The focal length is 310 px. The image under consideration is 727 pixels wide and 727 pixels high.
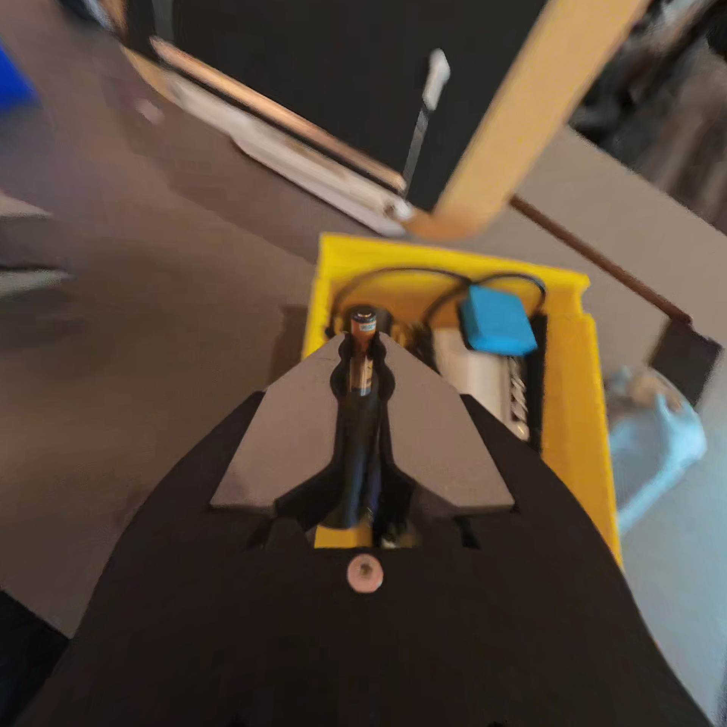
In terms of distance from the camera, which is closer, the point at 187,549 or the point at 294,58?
the point at 187,549

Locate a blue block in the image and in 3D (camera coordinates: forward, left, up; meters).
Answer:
(497, 320), at (0.233, -0.102, 0.032)

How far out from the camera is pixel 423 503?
6.7 centimetres

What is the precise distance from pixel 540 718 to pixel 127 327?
13.75 inches

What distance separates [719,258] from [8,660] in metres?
0.949

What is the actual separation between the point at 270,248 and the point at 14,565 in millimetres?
331

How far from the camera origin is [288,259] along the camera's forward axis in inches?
12.63

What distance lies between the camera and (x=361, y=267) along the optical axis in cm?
24.5

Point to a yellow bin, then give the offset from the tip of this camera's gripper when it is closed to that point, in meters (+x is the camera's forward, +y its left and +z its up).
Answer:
[570,393], offset (0.085, -0.162, -0.038)

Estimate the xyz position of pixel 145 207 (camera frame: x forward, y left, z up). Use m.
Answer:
(0.310, 0.222, 0.159)

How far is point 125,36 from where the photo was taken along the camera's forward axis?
0.240 metres

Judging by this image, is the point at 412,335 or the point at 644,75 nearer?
the point at 412,335

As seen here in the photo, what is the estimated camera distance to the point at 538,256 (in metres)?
0.370

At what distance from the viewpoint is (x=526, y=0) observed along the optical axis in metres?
0.172

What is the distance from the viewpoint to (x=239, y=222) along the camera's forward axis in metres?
0.322

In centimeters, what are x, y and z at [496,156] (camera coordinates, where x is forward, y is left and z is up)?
(21.8, -9.6, 14.8)

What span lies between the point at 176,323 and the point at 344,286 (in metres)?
0.165

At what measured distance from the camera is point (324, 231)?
0.335 m

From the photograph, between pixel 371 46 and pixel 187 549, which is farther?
pixel 371 46
